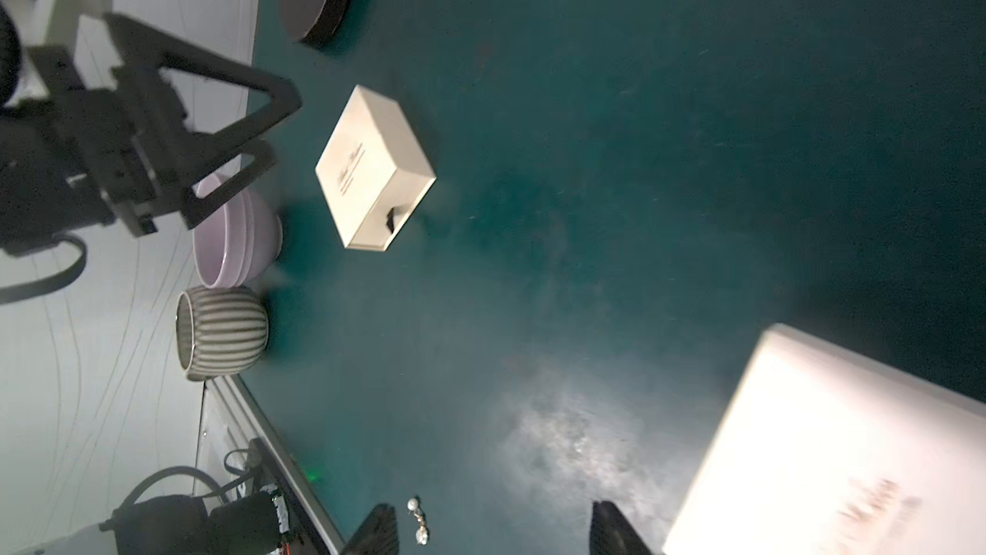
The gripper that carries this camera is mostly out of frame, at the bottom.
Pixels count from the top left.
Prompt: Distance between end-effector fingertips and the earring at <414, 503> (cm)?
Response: 23.2

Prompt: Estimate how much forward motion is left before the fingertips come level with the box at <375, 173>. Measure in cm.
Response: 22.7

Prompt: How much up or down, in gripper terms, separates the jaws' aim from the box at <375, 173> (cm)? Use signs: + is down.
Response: -4.3

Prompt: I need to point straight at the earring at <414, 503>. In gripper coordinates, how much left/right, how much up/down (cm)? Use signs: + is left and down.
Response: (5.1, 17.4)

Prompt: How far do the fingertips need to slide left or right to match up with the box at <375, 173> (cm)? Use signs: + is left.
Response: 7.5

